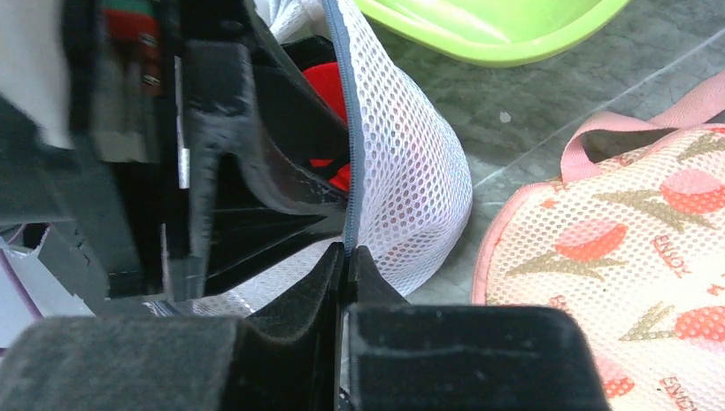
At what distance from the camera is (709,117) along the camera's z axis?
8.14 inches

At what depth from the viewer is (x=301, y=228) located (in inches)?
5.76

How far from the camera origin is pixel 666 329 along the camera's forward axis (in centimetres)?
16.8

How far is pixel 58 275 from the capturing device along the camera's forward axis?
381 mm

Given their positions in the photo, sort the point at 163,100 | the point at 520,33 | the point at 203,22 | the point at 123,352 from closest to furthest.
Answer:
1. the point at 123,352
2. the point at 163,100
3. the point at 203,22
4. the point at 520,33

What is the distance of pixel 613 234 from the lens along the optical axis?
17.8 cm

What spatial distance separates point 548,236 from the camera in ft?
0.616

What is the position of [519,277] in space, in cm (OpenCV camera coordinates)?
(8.1, 3.7, 19.6)

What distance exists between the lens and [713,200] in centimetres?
16.9

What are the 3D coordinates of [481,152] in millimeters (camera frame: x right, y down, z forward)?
(79, -35, 255)

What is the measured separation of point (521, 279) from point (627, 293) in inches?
1.83

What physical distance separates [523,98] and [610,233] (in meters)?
0.108

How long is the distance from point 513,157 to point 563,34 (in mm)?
92

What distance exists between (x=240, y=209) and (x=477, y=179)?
0.580ft

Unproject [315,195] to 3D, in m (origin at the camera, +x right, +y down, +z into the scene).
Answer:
(-0.015, -0.003, 0.127)

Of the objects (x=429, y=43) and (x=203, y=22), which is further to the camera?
(x=429, y=43)

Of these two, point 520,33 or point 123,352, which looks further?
point 520,33

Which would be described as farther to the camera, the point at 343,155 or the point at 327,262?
the point at 343,155

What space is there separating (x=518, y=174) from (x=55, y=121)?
237mm

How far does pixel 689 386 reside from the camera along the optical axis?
16.6 cm

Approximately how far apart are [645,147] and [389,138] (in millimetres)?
153

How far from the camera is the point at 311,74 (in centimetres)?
20.4

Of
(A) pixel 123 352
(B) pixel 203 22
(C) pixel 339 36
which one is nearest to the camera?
(A) pixel 123 352
